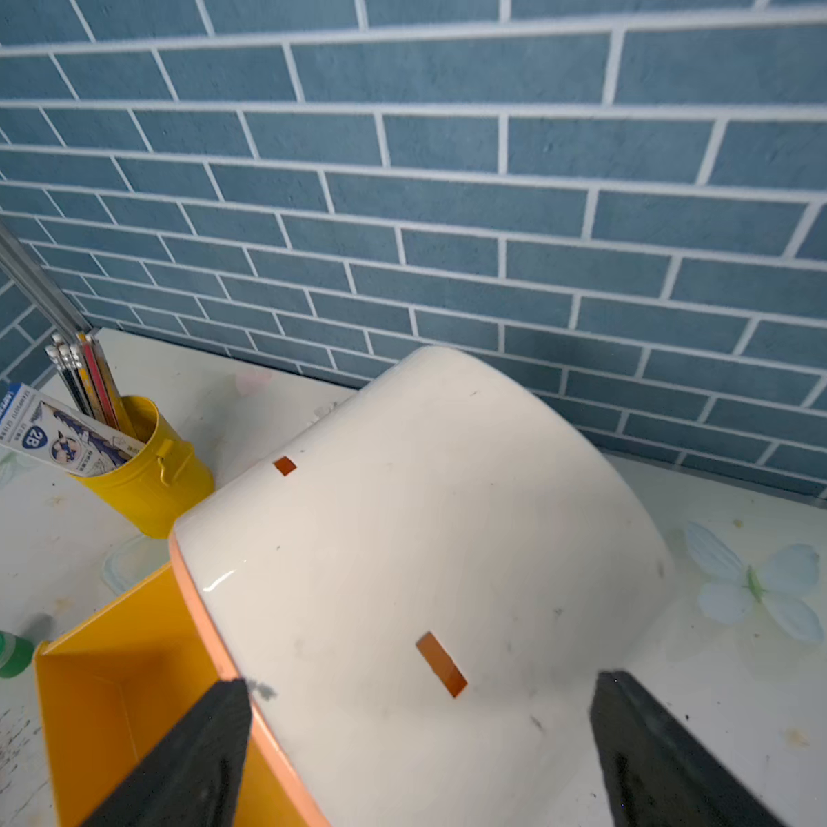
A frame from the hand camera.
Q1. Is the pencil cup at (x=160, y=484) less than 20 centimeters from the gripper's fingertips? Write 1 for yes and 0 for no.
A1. 0

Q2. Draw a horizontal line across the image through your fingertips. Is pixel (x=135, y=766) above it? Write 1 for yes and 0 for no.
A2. 0

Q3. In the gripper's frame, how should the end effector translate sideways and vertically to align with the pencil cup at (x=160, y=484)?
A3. 24.5 centimeters left, then 15.9 centimeters down

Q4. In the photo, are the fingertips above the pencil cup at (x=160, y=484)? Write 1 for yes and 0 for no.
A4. 0

